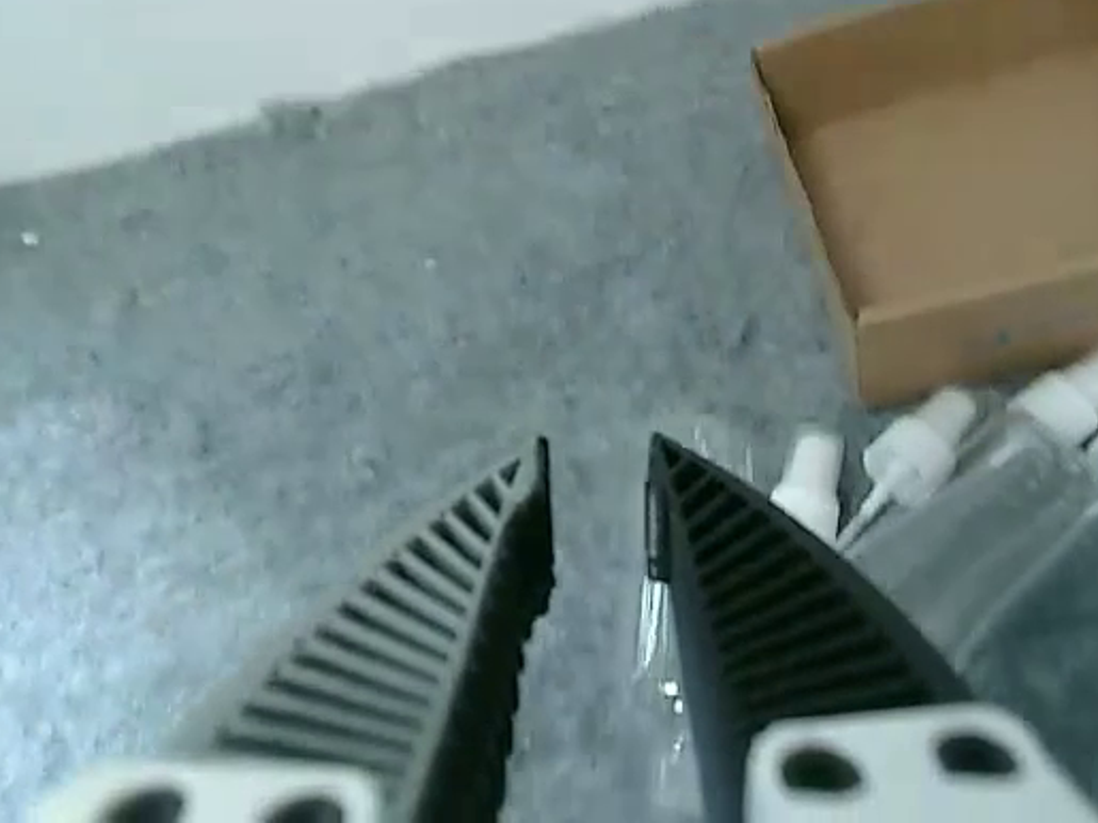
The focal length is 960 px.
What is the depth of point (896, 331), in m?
0.298
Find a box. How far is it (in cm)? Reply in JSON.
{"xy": [1043, 167], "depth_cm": 38.3}
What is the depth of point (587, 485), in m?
0.344
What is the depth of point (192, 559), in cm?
36.5
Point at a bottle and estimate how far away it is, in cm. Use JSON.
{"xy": [911, 459], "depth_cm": 30.1}
